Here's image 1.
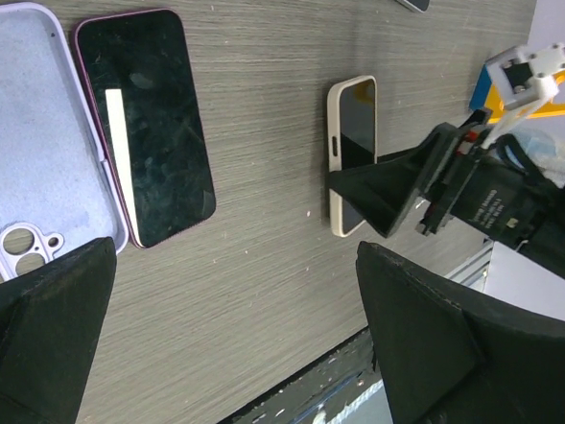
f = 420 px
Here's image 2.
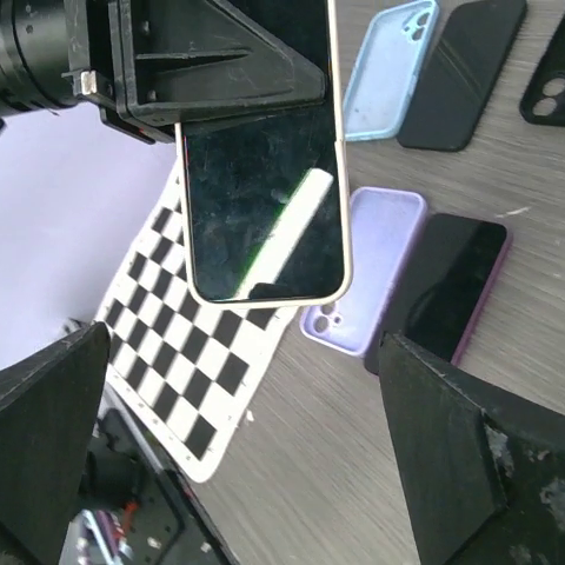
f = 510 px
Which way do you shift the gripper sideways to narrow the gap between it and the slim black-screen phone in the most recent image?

right

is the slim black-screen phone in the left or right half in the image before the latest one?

left

